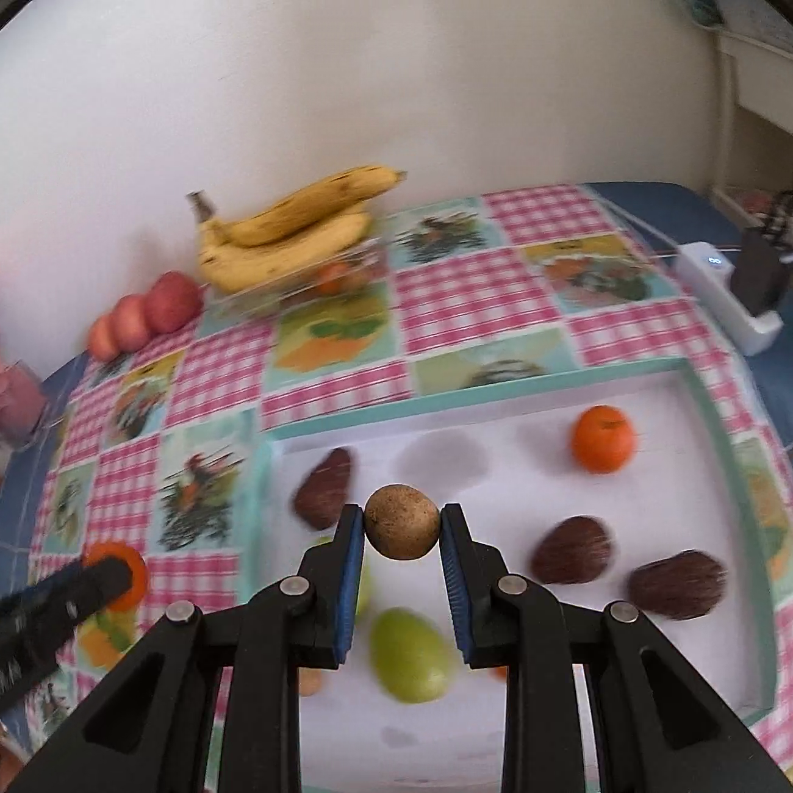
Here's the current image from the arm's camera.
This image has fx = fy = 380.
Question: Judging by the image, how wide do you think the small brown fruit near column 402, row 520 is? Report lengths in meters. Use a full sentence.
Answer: To fit around the small brown fruit near column 402, row 520, the fingers should spread 0.022 m.

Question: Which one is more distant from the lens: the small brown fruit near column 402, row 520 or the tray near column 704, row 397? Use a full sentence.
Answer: As for the small brown fruit near column 402, row 520 and the tray near column 704, row 397, the farther away is the tray.

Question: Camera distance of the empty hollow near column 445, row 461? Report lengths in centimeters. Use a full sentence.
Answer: Looking through the camera, the empty hollow near column 445, row 461 is about 22.5 cm away.

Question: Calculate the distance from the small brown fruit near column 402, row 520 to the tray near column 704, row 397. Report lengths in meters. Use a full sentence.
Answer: The 3D distance between the small brown fruit near column 402, row 520 and the tray near column 704, row 397 comes to 0.201 m.

